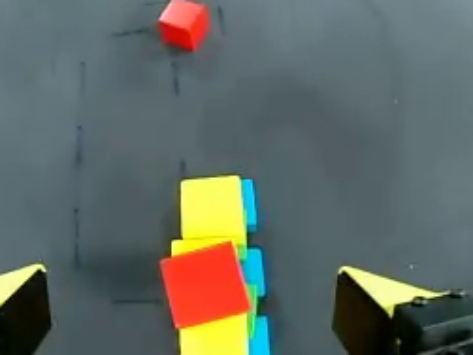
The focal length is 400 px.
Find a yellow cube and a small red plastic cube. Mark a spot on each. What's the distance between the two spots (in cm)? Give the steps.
Yellow cube: pixel (212, 202), depth ≈ 19.2 cm
Small red plastic cube: pixel (185, 19), depth ≈ 32.3 cm
Gap across the image ≈ 12.7 cm
Depth gap = 32.3 - 19.2 = 13.1 cm
Total distance = √(gap across the image² + depth gap²) = √(12.7² + 13.1²) = 18.2 cm
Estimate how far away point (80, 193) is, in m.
0.30
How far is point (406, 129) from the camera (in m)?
0.29
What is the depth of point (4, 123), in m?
0.34
